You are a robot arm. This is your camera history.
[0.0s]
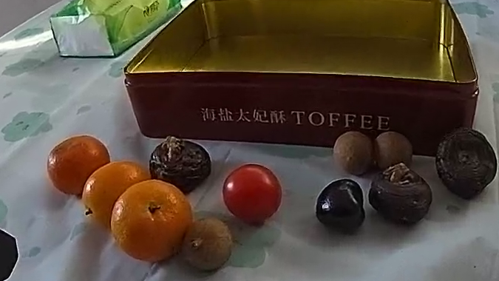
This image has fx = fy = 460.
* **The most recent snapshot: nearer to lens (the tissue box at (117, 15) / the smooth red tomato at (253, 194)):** the smooth red tomato
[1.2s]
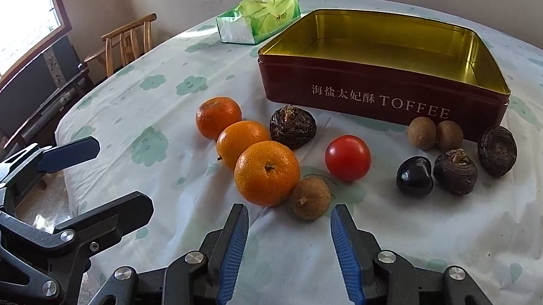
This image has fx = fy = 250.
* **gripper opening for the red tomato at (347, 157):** 1.2 in
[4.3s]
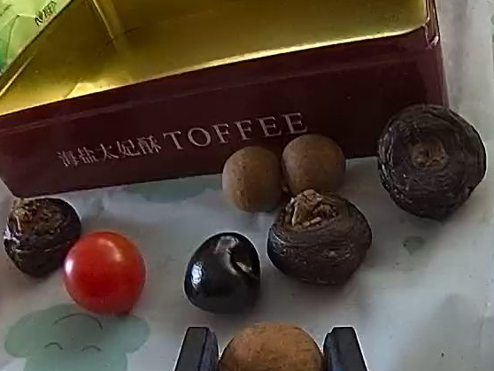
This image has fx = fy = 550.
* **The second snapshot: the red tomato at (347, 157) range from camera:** 6.0 in
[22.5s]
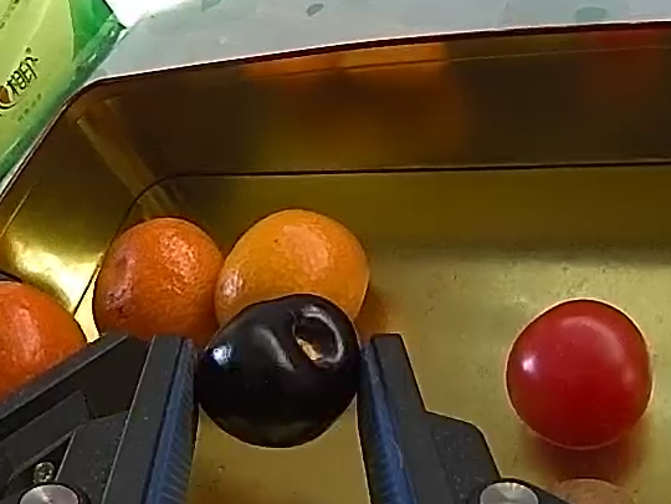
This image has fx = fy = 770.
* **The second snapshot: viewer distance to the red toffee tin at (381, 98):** 7.5 in
